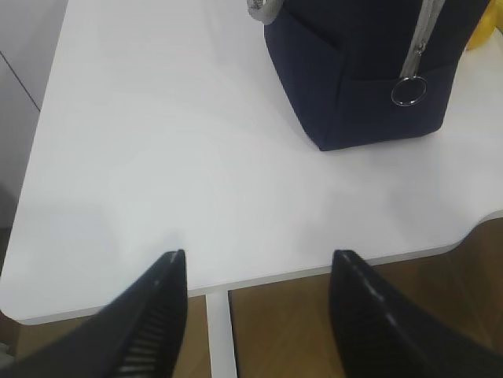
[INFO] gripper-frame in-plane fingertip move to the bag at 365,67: 10 centimeters to the right and 4 centimeters up
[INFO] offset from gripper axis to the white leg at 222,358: 4 centimeters to the left and 29 centimeters down
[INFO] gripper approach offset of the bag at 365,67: 28 centimeters
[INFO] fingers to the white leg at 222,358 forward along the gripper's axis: 24 centimeters
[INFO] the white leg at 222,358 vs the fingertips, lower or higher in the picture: lower
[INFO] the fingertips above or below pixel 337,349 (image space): above
